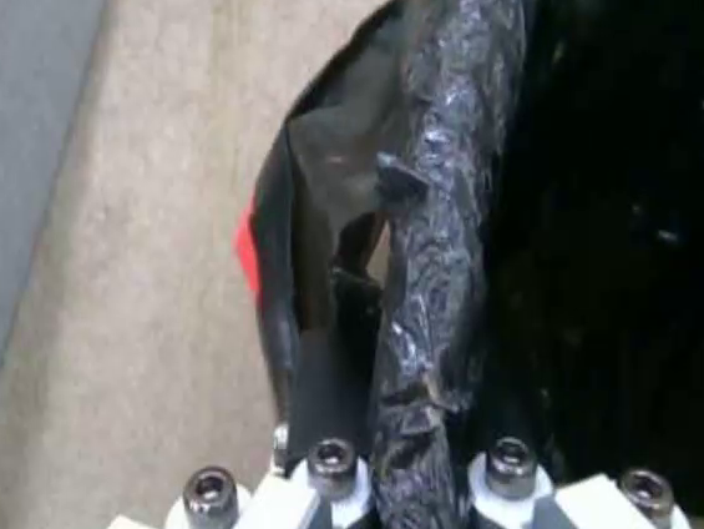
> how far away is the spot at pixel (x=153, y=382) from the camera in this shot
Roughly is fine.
0.49 metres.
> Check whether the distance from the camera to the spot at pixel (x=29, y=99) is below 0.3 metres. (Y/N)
N.
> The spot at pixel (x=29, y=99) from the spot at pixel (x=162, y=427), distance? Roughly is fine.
0.25 metres.
